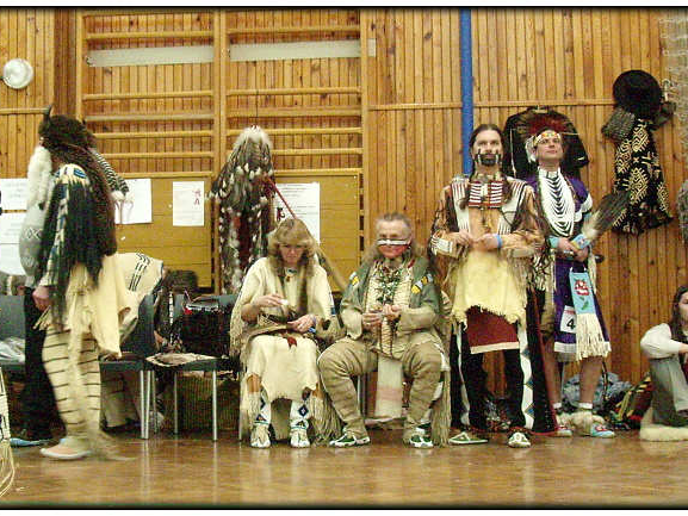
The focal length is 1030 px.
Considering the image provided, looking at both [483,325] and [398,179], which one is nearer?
[483,325]

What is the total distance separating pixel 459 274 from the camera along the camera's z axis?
5051 mm

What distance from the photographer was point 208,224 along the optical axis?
6671 millimetres

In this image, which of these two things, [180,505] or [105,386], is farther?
[105,386]

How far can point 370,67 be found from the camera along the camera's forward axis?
22.3 ft

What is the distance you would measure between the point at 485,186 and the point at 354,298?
0.84 m

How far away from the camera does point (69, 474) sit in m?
3.69

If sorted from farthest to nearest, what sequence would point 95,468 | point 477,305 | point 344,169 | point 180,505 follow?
point 344,169 > point 477,305 > point 95,468 > point 180,505

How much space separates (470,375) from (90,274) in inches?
76.2

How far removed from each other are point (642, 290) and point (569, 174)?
88 cm

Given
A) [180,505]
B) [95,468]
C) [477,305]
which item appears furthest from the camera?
[477,305]

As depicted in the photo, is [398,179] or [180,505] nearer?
[180,505]

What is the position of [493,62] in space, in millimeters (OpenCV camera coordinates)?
(964, -1266, 6711)

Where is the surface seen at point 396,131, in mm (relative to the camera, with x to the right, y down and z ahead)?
(341, -823, 6728)

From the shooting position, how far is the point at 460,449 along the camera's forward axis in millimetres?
4639

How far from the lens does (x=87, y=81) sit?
270 inches

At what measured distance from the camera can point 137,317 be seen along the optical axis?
522 cm

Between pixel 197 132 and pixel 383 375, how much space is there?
8.21 ft

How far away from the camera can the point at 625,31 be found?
672 centimetres

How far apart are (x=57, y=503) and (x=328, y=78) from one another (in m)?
4.38

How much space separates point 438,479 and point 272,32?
13.2 feet

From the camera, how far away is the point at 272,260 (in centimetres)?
517

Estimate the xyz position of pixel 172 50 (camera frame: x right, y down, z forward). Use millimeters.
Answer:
(-1160, -1402, 6927)
